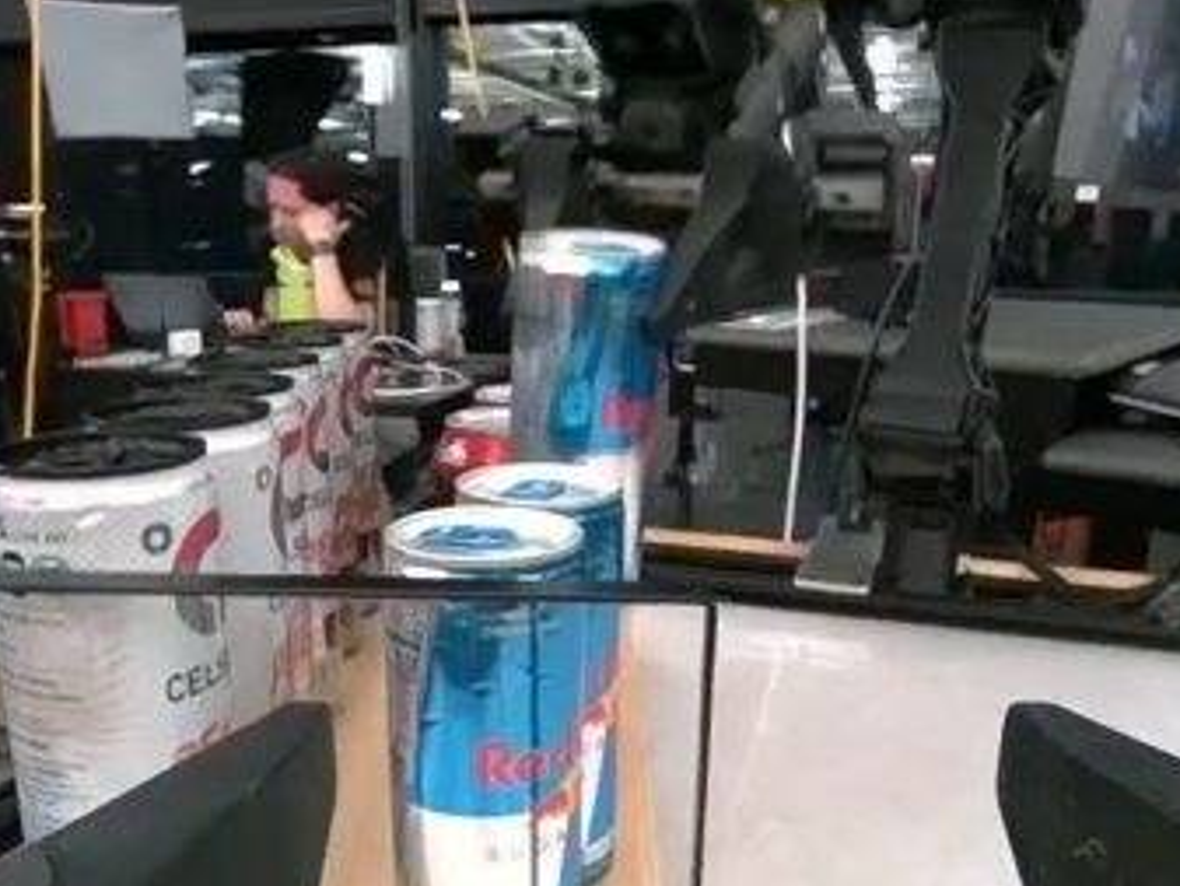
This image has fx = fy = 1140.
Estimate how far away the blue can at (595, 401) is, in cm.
39.1
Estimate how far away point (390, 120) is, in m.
3.542
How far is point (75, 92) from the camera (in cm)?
302.6
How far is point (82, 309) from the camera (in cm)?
247.6
